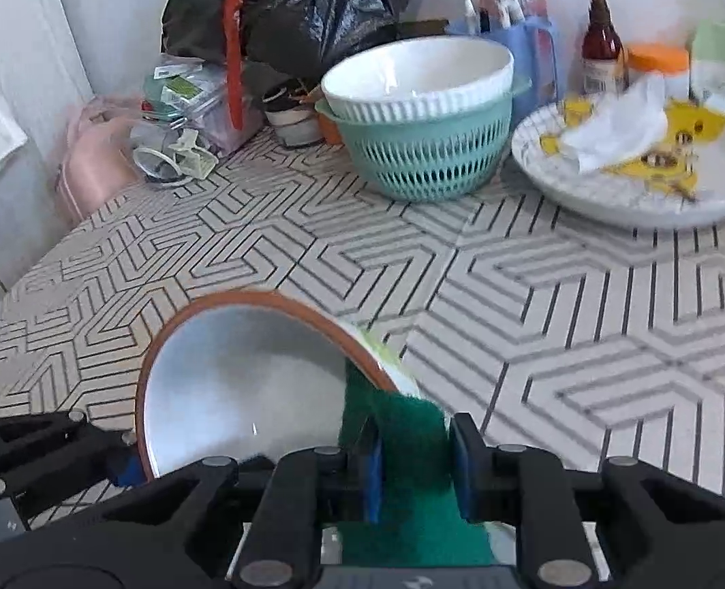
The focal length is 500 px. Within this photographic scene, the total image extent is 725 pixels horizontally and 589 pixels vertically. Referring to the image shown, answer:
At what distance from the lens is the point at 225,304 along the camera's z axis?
6.47 inches

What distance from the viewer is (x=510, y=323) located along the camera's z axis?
26.8cm

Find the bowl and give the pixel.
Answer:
(238,379)

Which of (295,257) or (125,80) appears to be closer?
(295,257)

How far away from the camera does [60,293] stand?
0.453 metres

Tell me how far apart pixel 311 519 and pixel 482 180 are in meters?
0.334

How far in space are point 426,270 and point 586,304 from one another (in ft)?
0.344

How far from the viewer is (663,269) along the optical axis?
26.6 cm

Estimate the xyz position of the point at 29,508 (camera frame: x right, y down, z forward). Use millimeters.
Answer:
(-125, 77, 146)

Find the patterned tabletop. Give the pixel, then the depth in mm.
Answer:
(651, 365), 219 mm

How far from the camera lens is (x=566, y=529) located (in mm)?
63

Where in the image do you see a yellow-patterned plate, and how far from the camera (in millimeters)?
(644, 176), 331 millimeters

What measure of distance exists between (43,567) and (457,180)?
34.1cm

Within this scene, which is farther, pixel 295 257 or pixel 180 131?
pixel 180 131

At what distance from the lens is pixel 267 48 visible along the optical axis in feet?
1.541

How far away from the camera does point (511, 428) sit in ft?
0.716

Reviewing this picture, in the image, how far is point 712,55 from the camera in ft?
1.284

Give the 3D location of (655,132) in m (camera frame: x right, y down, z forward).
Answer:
(0.229, -0.131, 0.340)

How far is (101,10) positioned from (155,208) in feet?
1.863

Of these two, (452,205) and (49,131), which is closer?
(452,205)
